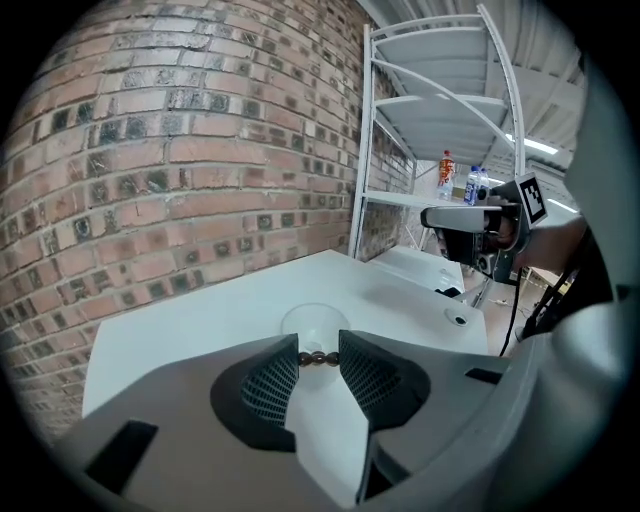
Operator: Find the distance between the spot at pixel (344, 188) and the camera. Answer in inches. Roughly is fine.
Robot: 25 in.
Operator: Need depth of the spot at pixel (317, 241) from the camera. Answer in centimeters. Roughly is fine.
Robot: 61 cm.
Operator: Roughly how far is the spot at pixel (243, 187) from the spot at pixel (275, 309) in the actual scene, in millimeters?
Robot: 311 mm.
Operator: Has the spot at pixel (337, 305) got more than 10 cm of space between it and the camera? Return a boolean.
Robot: True
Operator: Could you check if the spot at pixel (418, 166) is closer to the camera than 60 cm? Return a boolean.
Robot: False
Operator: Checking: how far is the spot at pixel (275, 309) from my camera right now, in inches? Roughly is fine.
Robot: 12 in.
